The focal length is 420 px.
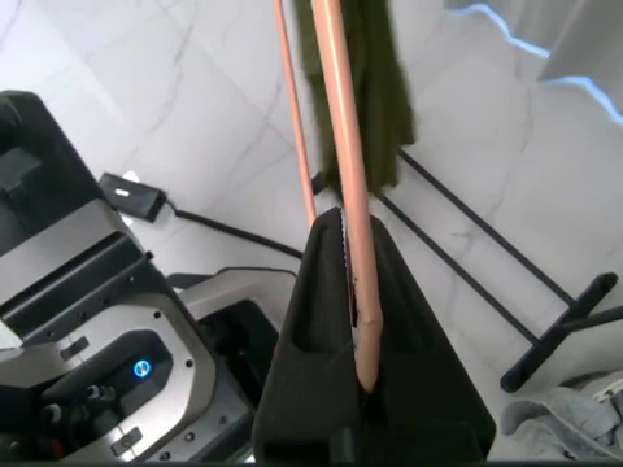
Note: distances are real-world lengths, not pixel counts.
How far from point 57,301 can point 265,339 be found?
486 mm

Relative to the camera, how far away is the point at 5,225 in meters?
0.458

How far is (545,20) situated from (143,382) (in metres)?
1.433

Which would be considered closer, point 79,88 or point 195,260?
point 195,260

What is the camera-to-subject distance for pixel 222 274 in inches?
36.09

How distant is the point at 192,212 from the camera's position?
1.266 metres

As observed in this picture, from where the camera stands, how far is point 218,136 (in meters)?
1.360

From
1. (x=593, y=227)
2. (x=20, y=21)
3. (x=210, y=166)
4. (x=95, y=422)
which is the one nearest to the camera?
(x=95, y=422)

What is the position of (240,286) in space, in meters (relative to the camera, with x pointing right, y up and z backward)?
(-0.152, -0.111, -0.890)

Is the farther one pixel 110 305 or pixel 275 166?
pixel 275 166

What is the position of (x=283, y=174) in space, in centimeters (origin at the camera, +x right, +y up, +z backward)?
(-8.8, 18.1, -128.6)

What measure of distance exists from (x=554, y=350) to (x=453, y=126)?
68.4 cm

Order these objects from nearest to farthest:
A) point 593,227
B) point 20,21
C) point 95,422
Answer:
point 95,422 → point 593,227 → point 20,21

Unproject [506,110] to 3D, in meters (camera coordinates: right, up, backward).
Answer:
(0.594, 0.375, -1.280)

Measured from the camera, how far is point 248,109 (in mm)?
1390

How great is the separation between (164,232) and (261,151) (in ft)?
1.277

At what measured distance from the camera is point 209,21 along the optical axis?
5.090 feet

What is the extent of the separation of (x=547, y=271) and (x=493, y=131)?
1.451 feet

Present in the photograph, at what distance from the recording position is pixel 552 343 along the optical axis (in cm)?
100.6

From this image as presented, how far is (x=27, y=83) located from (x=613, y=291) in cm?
199.6

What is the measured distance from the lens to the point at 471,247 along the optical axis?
1.140 meters

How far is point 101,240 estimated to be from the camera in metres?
0.447

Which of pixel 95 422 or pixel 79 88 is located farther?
pixel 79 88
